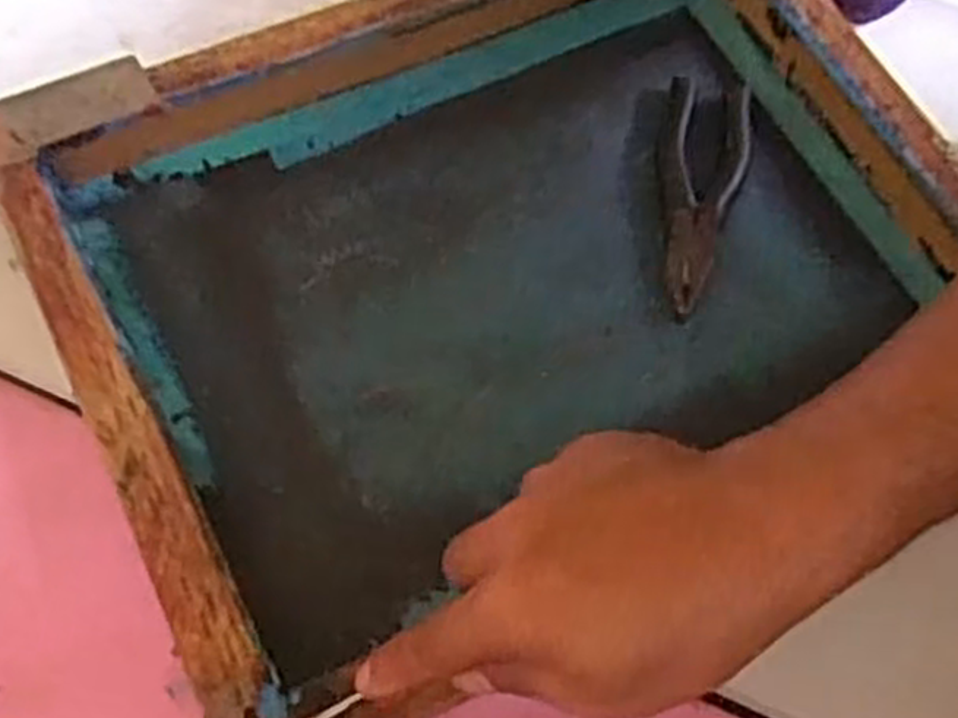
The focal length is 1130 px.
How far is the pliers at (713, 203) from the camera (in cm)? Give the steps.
Edges: (730, 83), (684, 322)
Actual size parallel to the image plane ≈ 13.2 cm
Size in the image = √((730 - 684)² + (322 - 83)²) = 243 px
Depth = focal length × actual size / size in the image = 1130 × 13.2 / 243 = 61.4 cm
